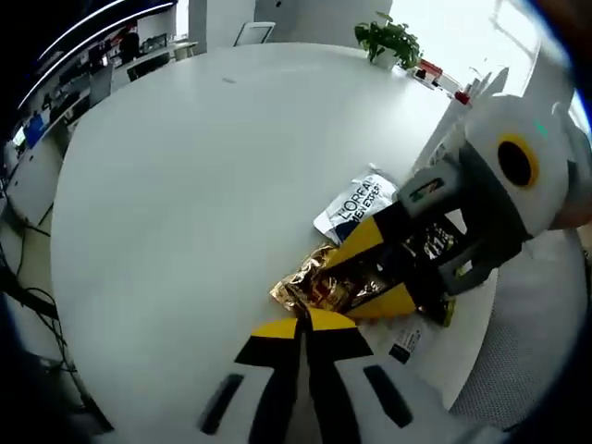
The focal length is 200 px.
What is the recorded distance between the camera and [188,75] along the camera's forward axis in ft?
1.196

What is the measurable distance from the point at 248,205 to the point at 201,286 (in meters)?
0.077

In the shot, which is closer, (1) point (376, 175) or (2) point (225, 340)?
(2) point (225, 340)

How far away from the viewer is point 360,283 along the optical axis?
0.447 feet

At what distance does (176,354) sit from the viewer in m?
0.091

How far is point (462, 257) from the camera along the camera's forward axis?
0.085m

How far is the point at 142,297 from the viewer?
107mm

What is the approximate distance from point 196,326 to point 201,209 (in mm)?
97

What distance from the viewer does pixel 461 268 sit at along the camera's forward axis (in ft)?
0.283

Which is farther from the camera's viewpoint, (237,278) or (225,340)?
(237,278)

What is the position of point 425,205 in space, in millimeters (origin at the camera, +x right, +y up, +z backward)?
(79, 10, -104)

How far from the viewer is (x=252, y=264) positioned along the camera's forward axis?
13.7cm

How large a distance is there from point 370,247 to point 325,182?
0.090 meters

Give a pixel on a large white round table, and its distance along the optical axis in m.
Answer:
[186,175], 0.173 m

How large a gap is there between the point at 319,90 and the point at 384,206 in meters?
0.292

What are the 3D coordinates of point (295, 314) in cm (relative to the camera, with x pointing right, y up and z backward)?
(-0.3, -6.3, -12.1)

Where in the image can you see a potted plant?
(388, 38)

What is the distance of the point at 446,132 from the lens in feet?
0.500

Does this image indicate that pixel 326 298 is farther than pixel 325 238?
No
